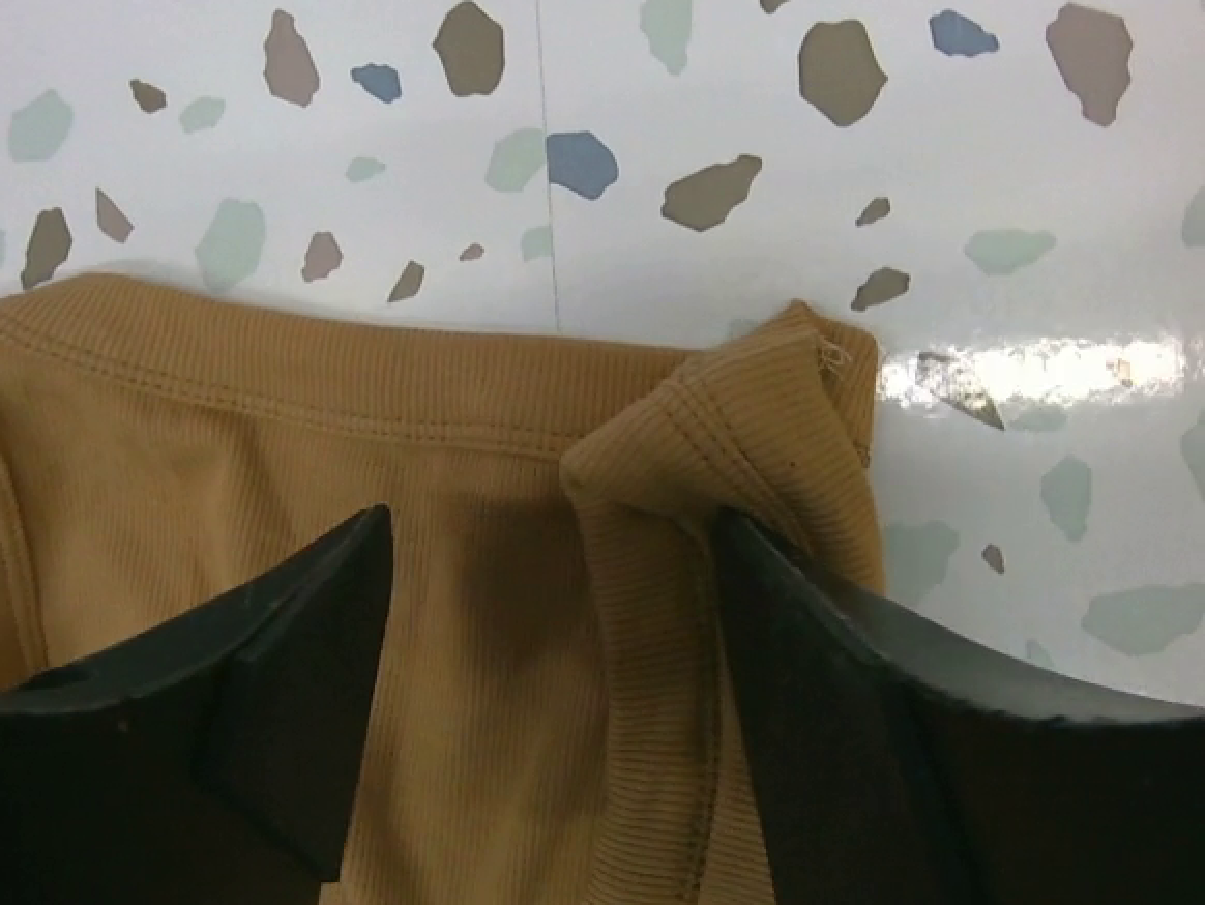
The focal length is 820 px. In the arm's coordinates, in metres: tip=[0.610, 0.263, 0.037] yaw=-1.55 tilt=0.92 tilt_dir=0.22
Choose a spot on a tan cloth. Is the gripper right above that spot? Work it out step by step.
Tan cloth: pixel (108, 448)
Going straight down, the gripper lands at: (569, 522)
Error right in the picture ≈ -0.107 m
Error up in the picture ≈ 0.014 m
Picture right, in the arm's axes = (cos(yaw), sin(yaw)) = (cos(-1.55), sin(-1.55)) = (0.021, -1.000)
Picture up, in the arm's axes = (-sin(yaw), cos(yaw)) = (1.000, 0.021)
Move = error right * picture right + error up * picture up = -0.107 * (0.021, -1.000) + 0.014 * (1.000, 0.021) = (0.012, 0.107) m
Goal = tip + move = (0.610, 0.263) + (0.012, 0.107) = (0.622, 0.370) m
Distance to move = sqrt(0.012^2 + 0.107^2) = 0.108 m
Lined up (within 0.02 m)? 0.108 >= 0.02, so no
